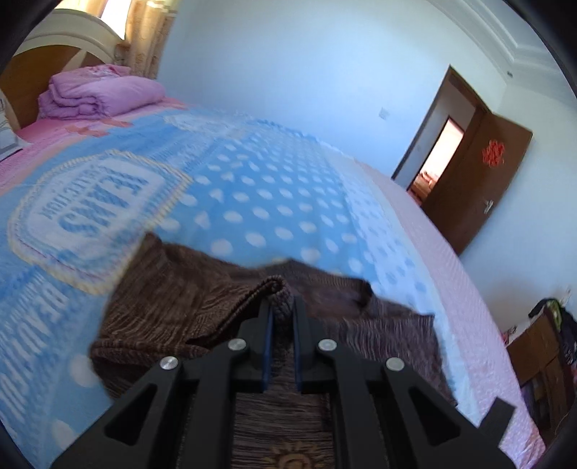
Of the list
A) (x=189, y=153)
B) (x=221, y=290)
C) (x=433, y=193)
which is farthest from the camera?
(x=433, y=193)

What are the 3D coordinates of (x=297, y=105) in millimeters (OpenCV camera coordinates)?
(141, -1254, 1675)

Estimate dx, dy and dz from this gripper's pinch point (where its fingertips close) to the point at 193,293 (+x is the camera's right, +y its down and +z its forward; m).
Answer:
(-0.087, 0.012, 0.073)

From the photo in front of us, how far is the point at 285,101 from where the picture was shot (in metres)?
1.650

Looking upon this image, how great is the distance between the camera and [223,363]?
0.212ft

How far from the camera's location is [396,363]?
62mm

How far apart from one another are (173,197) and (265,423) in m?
0.321

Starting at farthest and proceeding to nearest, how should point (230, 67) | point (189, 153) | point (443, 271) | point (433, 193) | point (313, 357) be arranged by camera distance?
point (433, 193), point (230, 67), point (443, 271), point (189, 153), point (313, 357)

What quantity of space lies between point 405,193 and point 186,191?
1112mm

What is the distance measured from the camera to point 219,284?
22.1cm

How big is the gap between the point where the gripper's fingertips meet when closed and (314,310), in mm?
127

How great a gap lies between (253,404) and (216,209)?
0.278 metres

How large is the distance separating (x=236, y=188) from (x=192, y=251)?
7.80 inches

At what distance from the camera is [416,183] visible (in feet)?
12.908

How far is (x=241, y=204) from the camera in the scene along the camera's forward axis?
0.370 metres

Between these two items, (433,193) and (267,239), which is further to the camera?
(433,193)

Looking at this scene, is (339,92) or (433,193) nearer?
(339,92)

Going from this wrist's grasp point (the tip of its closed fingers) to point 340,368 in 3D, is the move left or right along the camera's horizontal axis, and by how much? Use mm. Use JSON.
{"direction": "right", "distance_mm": 20}

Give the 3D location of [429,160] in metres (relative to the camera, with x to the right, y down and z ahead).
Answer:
(2.864, -1.653, 3.322)

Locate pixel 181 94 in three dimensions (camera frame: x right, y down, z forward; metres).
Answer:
(-0.924, -1.403, 1.537)

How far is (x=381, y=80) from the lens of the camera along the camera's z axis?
1.465 metres

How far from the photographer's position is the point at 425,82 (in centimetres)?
138.1

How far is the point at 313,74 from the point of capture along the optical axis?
4.893ft

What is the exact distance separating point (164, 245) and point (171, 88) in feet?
6.987

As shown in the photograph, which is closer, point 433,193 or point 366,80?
point 366,80

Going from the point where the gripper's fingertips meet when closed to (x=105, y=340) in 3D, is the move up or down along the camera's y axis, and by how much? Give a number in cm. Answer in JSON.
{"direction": "down", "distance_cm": 4.1}

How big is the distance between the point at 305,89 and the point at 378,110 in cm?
71.6
